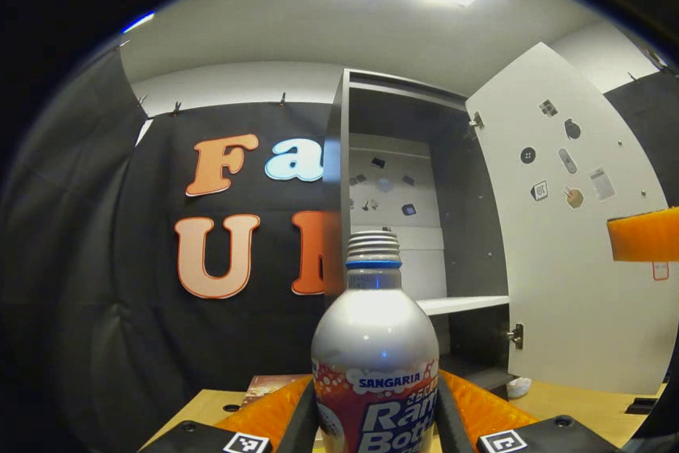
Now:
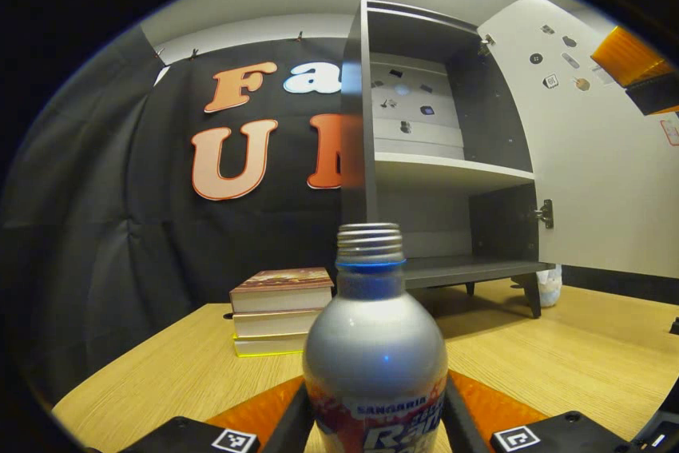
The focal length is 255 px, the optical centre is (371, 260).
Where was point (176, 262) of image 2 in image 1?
[168, 349]
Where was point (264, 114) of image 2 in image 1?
[246, 205]
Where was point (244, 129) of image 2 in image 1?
[227, 223]
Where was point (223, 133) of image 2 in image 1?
[206, 225]
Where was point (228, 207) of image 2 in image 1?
[216, 304]
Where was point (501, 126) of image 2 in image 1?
[482, 235]
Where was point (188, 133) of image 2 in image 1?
[171, 214]
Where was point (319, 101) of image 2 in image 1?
[301, 191]
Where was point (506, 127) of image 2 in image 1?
[487, 237]
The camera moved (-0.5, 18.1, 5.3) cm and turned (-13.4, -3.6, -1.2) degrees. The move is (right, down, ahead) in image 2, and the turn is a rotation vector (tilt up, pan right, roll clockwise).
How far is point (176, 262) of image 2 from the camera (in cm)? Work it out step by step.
In image 1: (168, 349)
Lens distortion: too large to triangulate
Depth ≈ 73.3 cm
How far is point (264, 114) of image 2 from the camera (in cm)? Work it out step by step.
In image 1: (246, 205)
Lens distortion: too large to triangulate
Depth ≈ 71.8 cm
